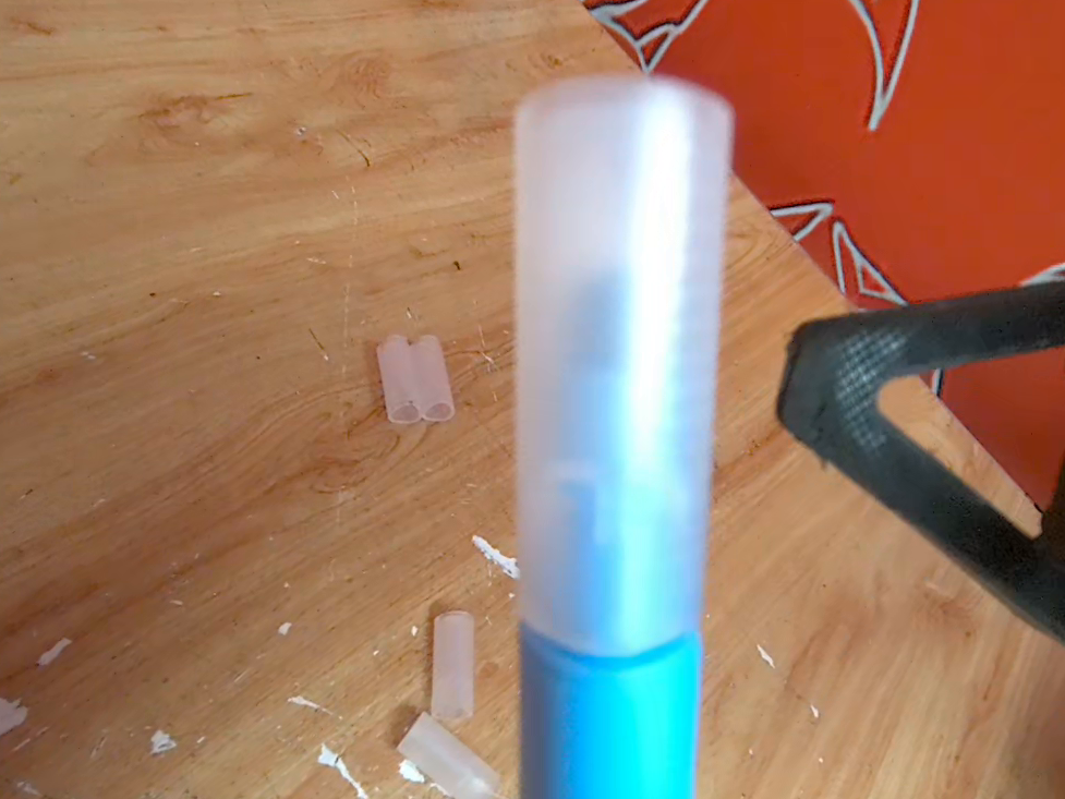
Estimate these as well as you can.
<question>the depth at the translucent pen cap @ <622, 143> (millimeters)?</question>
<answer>46 mm</answer>
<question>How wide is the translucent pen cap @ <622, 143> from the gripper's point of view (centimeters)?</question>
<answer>1.4 cm</answer>
